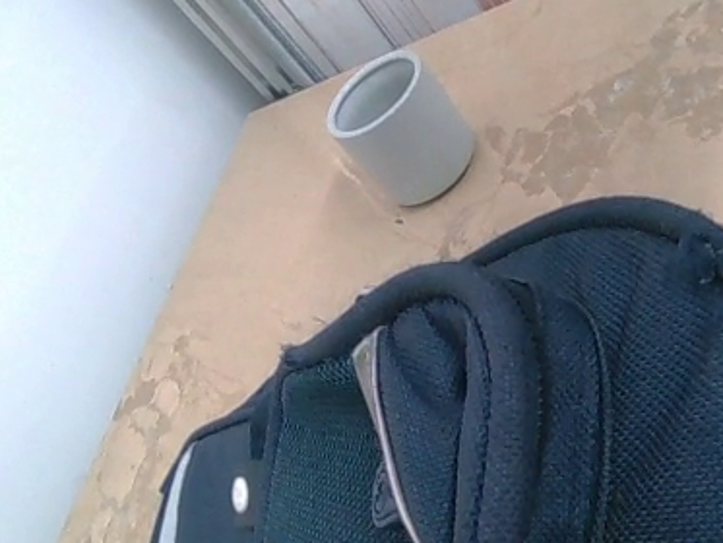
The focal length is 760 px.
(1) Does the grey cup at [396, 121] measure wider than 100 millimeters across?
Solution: no
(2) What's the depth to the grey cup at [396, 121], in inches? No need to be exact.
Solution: approximately 18 inches
